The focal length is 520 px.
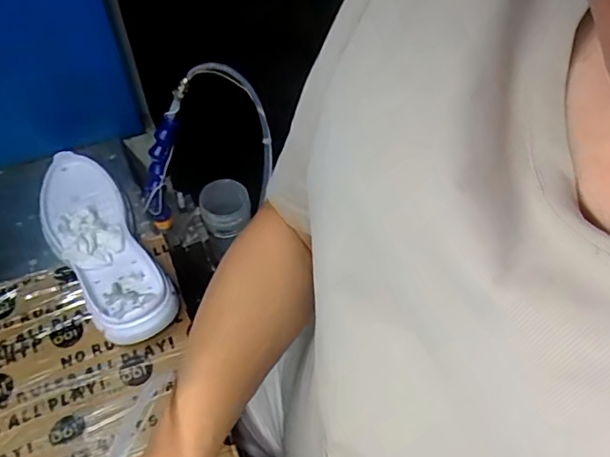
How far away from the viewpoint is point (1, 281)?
609mm

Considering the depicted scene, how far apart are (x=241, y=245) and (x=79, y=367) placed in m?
0.262

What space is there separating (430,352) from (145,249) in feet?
1.522

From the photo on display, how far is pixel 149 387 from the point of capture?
0.536 metres

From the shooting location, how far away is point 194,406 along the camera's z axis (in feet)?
1.089

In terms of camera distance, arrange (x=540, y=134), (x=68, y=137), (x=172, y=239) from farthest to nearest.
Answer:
(x=68, y=137) → (x=172, y=239) → (x=540, y=134)

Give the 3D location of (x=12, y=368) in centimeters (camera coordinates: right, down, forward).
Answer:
(-30.7, 14.7, 54.3)

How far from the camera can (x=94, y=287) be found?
58.1 centimetres

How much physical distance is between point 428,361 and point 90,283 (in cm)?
45.5

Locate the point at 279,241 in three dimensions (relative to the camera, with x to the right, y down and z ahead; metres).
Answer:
(-0.020, 0.010, 0.397)

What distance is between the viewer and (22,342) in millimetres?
559

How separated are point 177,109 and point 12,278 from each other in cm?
28.2

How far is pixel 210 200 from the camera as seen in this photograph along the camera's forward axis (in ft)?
2.547

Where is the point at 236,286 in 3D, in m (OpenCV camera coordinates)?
(-0.051, 0.042, 0.381)

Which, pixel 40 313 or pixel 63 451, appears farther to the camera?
pixel 40 313

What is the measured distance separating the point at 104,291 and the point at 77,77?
0.300 m

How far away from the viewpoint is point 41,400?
1.719 ft

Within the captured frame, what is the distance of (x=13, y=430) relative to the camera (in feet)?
1.658

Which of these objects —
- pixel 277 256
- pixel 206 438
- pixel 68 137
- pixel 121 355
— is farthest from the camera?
pixel 68 137

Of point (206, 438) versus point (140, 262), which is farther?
point (140, 262)

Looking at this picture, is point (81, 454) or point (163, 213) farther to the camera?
point (163, 213)

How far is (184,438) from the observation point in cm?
31.7

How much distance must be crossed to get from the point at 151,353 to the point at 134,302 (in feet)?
0.191
